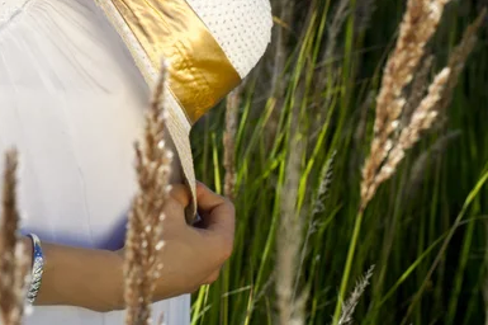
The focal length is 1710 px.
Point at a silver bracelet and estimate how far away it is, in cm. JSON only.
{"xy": [36, 269], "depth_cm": 125.7}
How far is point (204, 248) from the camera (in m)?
1.374
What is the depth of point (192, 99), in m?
1.438
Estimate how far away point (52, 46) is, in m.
1.383
